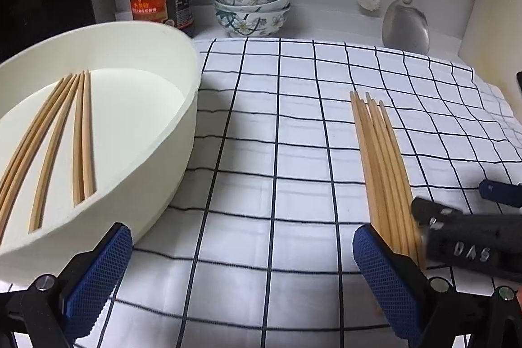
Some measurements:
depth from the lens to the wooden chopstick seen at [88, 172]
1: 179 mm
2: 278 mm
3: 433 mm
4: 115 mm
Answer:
1
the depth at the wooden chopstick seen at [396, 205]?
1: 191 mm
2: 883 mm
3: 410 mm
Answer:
1
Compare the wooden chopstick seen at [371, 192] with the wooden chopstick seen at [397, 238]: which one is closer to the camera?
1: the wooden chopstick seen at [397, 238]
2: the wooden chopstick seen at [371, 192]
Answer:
1
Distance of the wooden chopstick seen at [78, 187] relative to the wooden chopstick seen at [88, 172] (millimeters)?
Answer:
15 mm
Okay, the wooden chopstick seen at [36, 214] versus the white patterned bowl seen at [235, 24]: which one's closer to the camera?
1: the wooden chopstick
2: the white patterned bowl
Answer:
1
